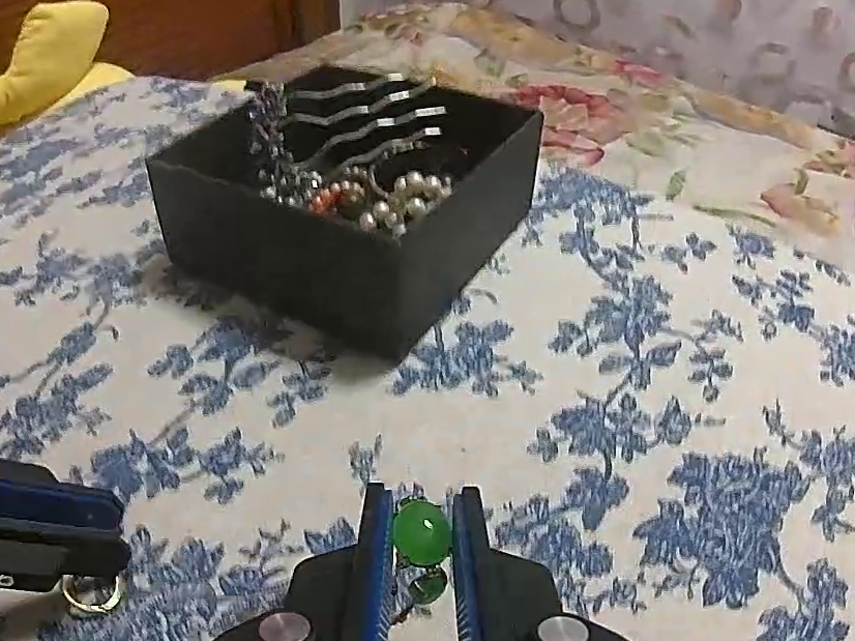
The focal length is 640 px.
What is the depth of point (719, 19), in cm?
162.4
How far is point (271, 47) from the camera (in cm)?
128.6
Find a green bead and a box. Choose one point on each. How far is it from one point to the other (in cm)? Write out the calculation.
Green bead: at (422, 531), depth ≈ 11.3 cm
Box: at (364, 289), depth ≈ 22.0 cm
Difference across the image ≈ 5.8 cm
Depth difference = 22.0 − 11.3 = 10.7 cm
Straight-line distance = √(difference across the image² + depth difference²) = √(5.8² + 10.7²) = 12.2 cm
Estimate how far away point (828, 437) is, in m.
0.213
